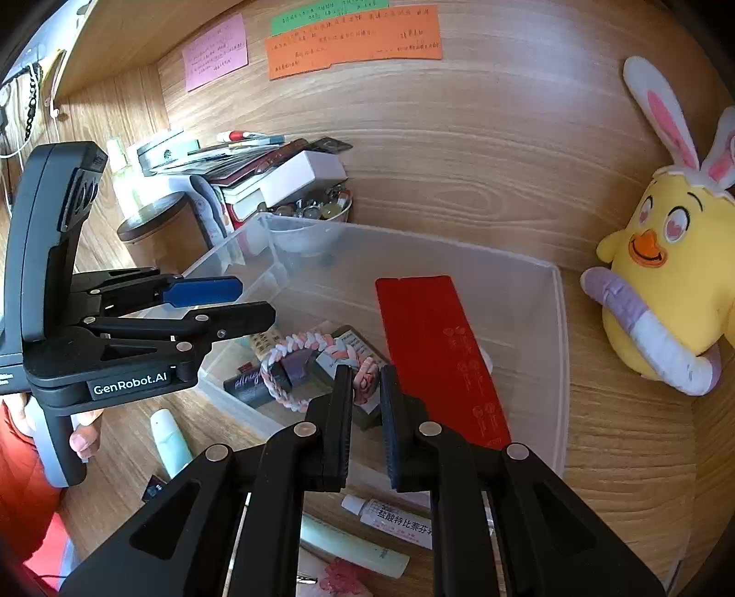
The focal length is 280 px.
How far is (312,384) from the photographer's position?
0.637 feet

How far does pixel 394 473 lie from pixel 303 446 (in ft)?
0.084

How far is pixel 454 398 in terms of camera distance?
13.5 centimetres

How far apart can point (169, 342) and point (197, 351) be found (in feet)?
0.042

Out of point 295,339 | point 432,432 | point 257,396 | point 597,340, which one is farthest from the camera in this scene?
point 597,340

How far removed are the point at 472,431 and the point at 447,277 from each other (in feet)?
0.333

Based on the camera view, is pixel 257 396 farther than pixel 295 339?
Yes

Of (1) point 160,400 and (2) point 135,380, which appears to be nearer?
(2) point 135,380

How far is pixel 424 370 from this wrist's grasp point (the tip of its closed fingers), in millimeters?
35

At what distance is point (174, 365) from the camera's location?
9.1cm

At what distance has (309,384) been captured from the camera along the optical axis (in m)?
0.193

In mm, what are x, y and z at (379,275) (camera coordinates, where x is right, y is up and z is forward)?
(14, 25, 232)

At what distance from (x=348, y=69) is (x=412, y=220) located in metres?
0.192

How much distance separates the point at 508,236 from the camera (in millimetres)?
278

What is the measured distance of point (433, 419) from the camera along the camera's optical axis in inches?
5.03

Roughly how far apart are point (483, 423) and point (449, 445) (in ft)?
0.242

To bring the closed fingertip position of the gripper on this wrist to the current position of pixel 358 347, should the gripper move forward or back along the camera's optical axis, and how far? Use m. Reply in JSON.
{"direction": "forward", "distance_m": 0.030}

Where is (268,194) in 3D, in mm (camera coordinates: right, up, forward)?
(-102, 122, 282)

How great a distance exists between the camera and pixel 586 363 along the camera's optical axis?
179mm

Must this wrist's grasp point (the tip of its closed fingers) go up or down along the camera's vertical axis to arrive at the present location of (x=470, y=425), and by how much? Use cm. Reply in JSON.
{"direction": "down", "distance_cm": 2.3}

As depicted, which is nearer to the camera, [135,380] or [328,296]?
[135,380]

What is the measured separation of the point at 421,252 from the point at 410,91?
0.174 m

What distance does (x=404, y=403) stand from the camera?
8.9 centimetres

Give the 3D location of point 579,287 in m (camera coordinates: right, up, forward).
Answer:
(0.237, 0.020, 0.244)

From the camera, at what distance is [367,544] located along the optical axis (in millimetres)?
108

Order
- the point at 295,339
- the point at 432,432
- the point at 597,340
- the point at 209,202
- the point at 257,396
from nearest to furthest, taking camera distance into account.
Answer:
the point at 432,432 → the point at 295,339 → the point at 257,396 → the point at 597,340 → the point at 209,202

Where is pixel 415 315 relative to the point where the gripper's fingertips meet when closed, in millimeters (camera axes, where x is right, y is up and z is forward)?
(30, 31, 35)
